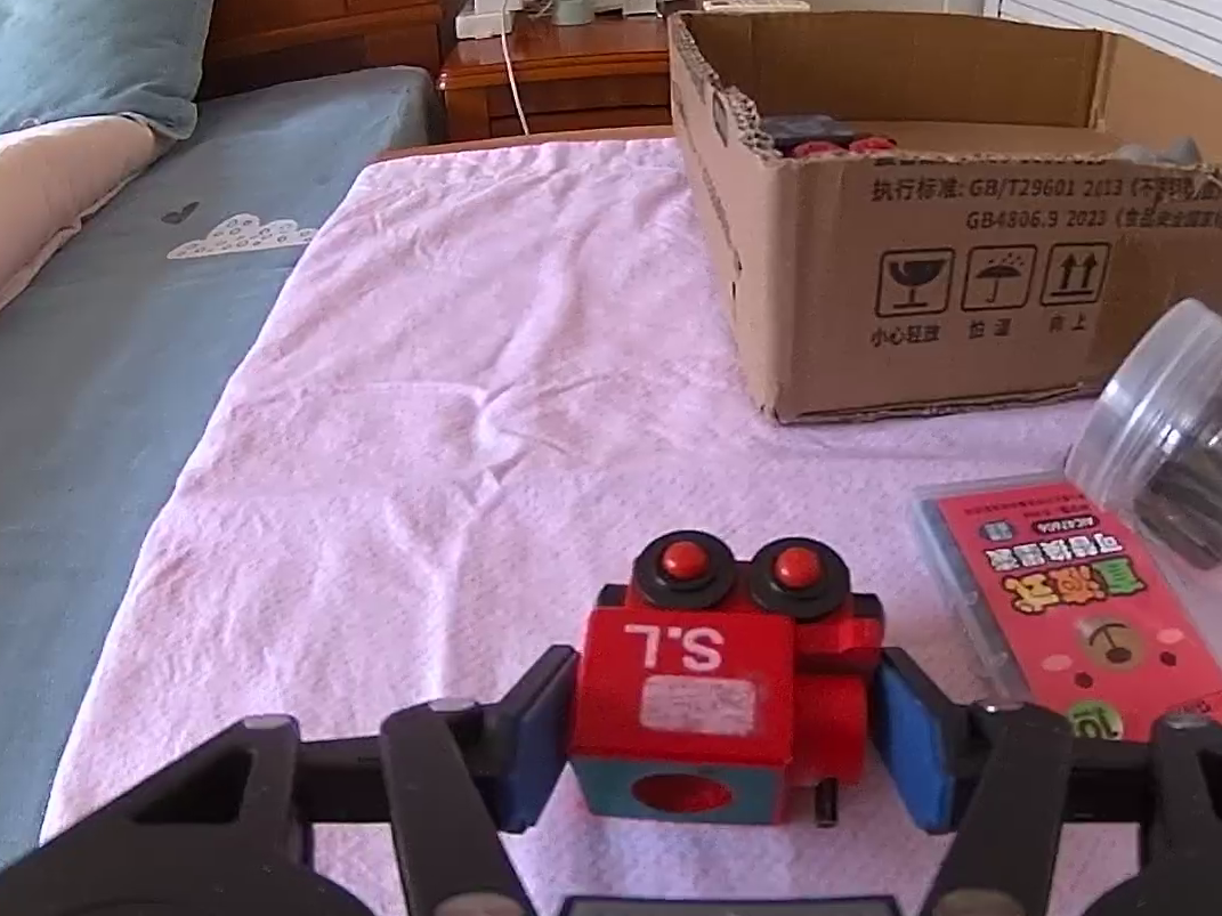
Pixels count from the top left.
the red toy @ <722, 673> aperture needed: 0.046 m
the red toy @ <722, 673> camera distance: 0.128 m
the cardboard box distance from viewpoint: 0.209 m
